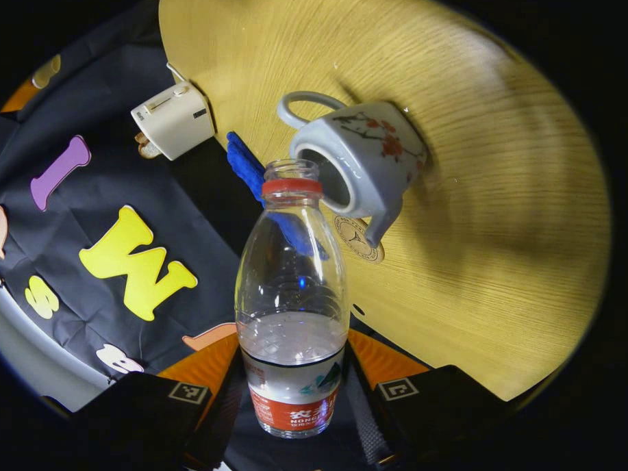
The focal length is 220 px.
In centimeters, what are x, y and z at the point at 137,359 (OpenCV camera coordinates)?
(-69.7, 56.5, 52.1)

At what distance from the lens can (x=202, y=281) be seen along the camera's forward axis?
22.30 inches

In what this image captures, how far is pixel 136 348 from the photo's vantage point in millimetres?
513

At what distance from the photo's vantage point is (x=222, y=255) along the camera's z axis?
0.573 m

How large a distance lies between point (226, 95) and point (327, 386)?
0.404 meters

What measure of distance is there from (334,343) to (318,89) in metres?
0.185

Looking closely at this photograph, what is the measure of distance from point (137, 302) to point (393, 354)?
2.403ft

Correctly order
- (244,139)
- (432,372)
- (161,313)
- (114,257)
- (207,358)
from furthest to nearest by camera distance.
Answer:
(161,313)
(114,257)
(244,139)
(207,358)
(432,372)

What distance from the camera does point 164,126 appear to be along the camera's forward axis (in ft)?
0.960

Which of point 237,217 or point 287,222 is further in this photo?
point 237,217

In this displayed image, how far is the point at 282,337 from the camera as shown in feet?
0.272

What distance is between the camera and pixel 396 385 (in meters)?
0.062

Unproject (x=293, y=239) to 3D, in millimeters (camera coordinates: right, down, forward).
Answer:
(-8, 2, 88)

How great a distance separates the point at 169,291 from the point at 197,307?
106mm

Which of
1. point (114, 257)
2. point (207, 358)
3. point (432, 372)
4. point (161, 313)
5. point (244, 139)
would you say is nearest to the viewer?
point (432, 372)

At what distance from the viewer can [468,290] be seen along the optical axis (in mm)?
148

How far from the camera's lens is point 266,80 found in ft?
0.539

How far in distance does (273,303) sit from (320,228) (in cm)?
4.1

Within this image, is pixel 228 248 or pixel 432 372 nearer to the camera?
pixel 432 372

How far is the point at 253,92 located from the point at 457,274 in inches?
11.72

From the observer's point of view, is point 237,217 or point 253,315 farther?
point 237,217

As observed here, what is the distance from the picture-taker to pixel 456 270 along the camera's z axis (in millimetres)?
149

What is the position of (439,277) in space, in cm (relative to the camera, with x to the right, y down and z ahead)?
(11.5, 4.2, 17.4)
